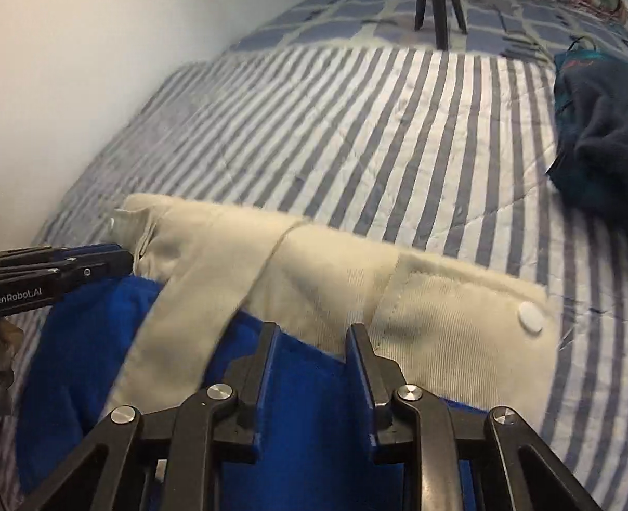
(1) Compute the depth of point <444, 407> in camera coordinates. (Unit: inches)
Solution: Approximately 2.8 in.
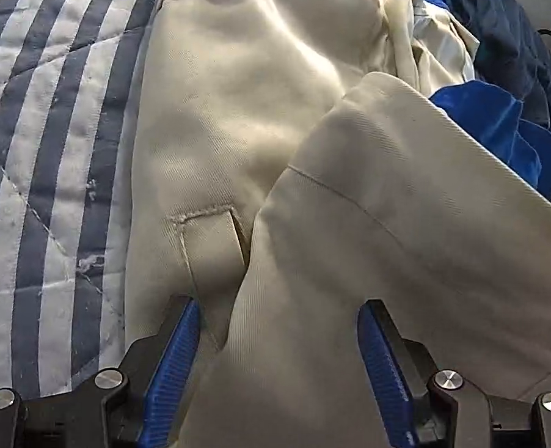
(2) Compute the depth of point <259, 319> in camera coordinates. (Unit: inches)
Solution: Approximately 4.4 in.
